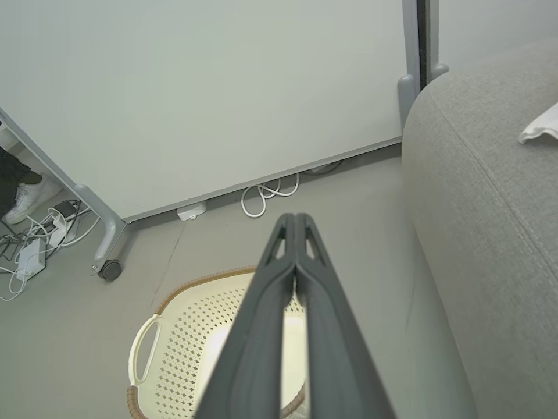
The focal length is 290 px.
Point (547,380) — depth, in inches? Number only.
6.5
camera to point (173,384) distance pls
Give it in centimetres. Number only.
50.2
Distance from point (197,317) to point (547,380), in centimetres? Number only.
54.4
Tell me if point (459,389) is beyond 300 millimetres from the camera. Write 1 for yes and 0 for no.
1
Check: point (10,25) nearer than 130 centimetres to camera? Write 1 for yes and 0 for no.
1
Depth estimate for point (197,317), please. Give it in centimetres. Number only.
57.8
